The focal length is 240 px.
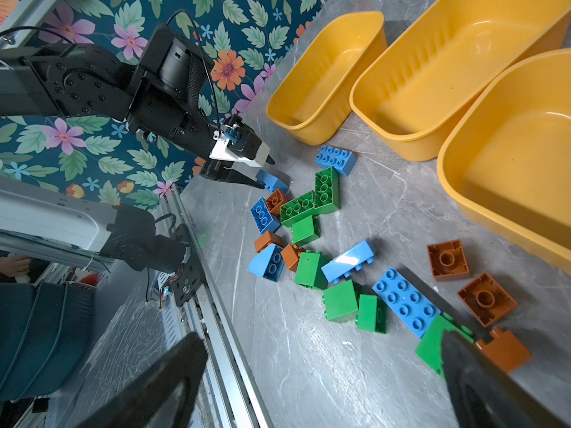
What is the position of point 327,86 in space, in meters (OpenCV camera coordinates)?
(0.091, -0.252, 0.488)

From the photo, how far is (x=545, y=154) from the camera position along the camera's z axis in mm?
203

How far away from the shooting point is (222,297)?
0.436 meters

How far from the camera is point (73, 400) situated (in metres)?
0.590

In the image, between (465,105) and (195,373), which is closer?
(195,373)

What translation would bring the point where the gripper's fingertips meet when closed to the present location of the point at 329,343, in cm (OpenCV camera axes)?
(4.1, 9.5, 18.8)

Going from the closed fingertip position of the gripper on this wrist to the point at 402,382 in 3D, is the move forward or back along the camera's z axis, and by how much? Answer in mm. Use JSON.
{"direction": "forward", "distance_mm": 126}

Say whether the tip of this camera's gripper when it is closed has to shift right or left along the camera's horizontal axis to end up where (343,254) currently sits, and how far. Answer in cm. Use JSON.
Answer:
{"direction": "right", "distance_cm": 5.7}

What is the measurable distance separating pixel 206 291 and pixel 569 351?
47.4cm

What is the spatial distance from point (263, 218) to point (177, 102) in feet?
0.656

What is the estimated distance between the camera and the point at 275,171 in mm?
490

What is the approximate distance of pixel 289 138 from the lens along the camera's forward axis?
0.506 m

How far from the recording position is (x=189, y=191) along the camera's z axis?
2.307 feet

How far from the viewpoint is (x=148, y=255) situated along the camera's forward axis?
0.477 meters

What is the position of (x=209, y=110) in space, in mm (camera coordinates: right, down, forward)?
(-219, -291, 745)

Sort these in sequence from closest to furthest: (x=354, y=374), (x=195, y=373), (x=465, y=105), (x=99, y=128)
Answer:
(x=195, y=373)
(x=465, y=105)
(x=354, y=374)
(x=99, y=128)

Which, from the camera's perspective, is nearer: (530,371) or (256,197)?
(530,371)

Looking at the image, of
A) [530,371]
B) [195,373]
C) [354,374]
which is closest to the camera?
[195,373]

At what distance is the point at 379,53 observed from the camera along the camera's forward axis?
37.4 centimetres

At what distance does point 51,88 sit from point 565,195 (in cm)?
52.6

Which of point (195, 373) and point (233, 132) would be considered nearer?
point (195, 373)

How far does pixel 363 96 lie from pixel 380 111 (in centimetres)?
4.2

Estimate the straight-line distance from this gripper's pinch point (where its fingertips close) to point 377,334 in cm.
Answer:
19.4

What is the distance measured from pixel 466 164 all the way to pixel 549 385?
0.190 metres

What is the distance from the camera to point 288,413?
0.283 meters

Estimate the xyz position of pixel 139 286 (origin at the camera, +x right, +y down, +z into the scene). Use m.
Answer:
(-0.336, 0.158, 0.627)

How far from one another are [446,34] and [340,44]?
0.218 metres
